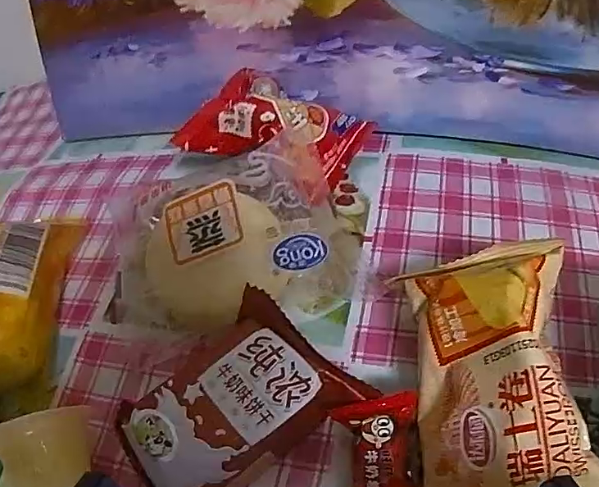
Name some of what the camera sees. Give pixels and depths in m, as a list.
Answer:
- small red candy (381, 456): 0.144 m
- pale jelly cup (48, 456): 0.146 m
- tan roll packet (503, 398): 0.129 m
- brown biscuit packet (232, 407): 0.154 m

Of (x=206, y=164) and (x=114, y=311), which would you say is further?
(x=206, y=164)

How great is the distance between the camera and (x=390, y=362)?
0.18 metres

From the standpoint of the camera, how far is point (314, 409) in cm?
15.4

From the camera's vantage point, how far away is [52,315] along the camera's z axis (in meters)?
0.21

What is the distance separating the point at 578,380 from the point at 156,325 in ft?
0.57

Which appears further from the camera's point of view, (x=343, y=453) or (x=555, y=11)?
(x=555, y=11)

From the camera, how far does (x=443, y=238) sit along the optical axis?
21.8 centimetres

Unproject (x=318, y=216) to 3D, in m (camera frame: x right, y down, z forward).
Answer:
(0.007, -0.010, 0.187)

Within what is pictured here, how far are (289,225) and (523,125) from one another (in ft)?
0.48

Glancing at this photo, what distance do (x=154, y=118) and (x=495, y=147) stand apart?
20.5 cm

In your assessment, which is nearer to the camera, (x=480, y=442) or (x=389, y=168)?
(x=480, y=442)

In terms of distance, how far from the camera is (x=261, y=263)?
0.18 meters

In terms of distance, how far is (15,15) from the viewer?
394 millimetres

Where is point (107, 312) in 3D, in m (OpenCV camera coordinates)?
(-0.090, 0.030, 0.222)

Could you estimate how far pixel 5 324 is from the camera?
0.18 meters

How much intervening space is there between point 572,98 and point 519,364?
0.546 ft

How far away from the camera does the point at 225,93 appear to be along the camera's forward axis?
0.845 ft
